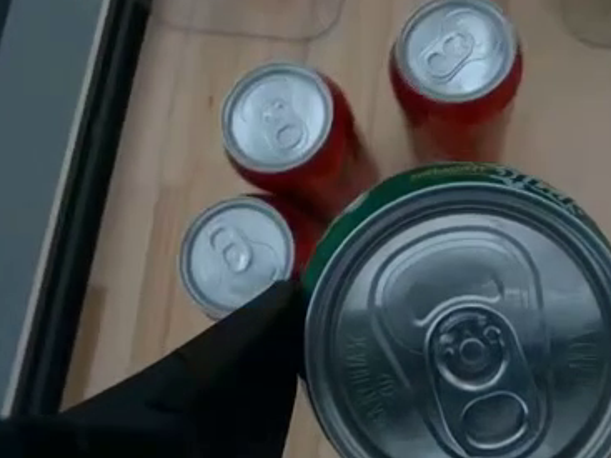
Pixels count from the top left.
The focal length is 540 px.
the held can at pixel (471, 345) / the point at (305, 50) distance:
347 millimetres
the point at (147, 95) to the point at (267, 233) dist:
231 millimetres
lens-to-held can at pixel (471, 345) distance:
83 millimetres
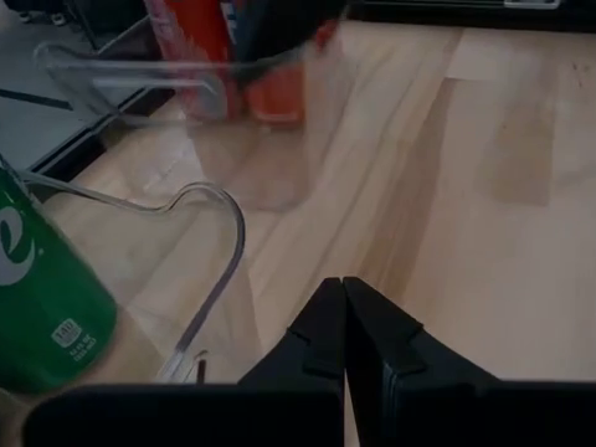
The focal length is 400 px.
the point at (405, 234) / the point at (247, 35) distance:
143 millimetres
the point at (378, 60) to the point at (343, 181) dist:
196 millimetres
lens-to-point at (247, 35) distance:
192 millimetres
